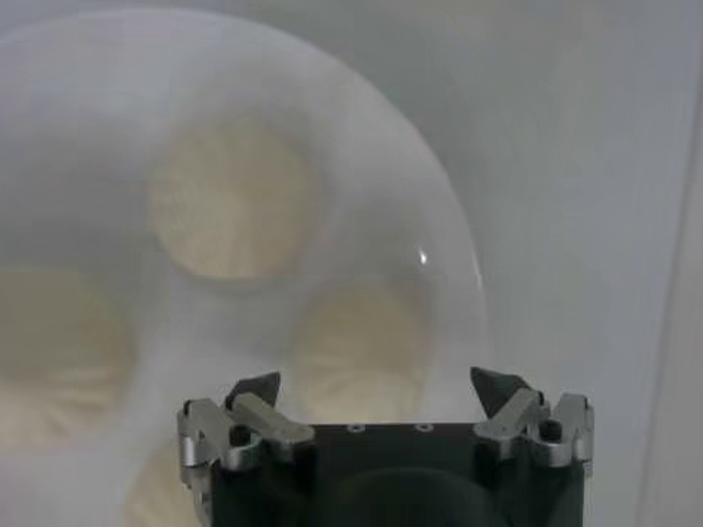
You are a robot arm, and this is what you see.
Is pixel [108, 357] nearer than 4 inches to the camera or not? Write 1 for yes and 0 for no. 0
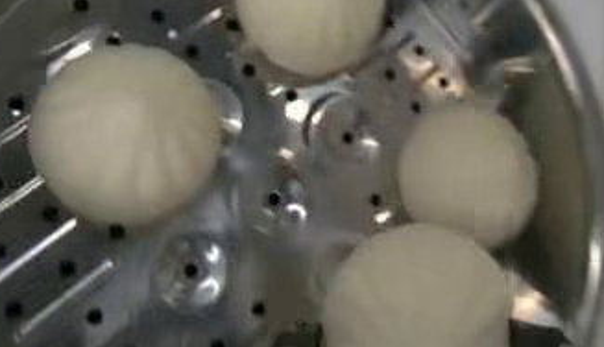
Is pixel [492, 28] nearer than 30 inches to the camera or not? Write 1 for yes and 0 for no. 1
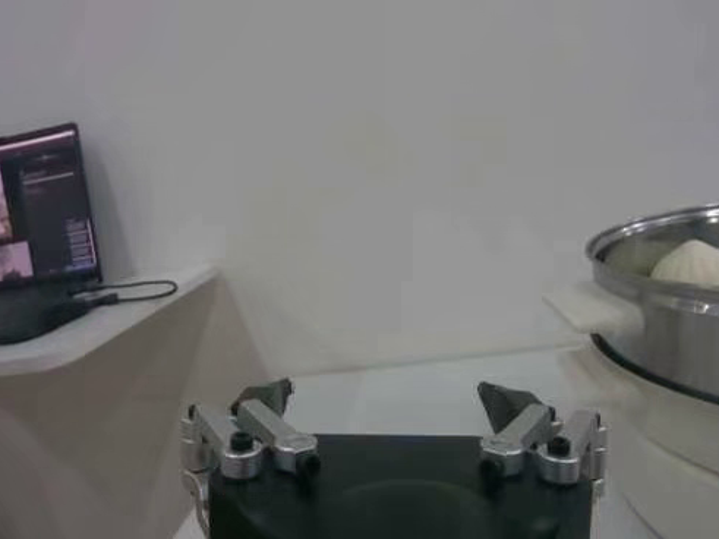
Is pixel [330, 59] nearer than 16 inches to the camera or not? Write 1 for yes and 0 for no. 0
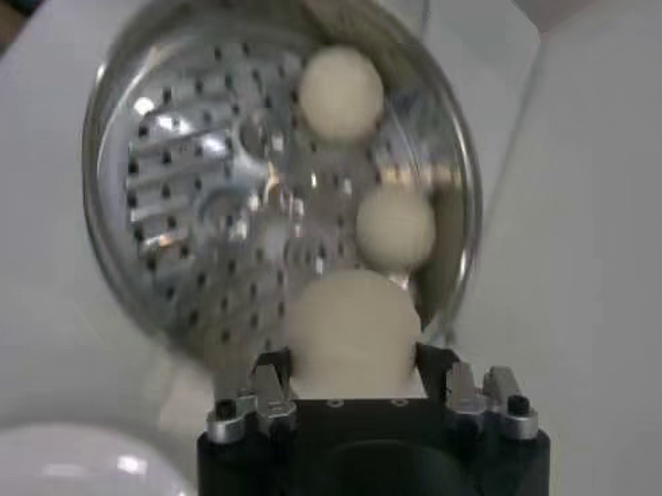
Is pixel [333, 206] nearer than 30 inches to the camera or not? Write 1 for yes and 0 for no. 1
